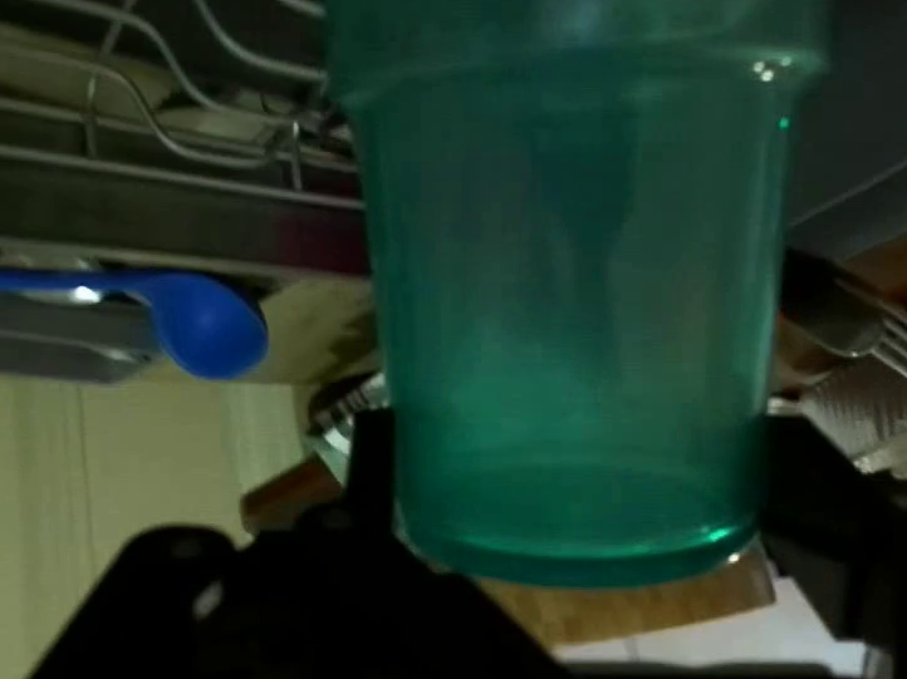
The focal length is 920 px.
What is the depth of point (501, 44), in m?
0.120
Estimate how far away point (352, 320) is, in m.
0.787
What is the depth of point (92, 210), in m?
0.349
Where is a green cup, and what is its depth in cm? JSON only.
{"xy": [577, 43], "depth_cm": 11.8}
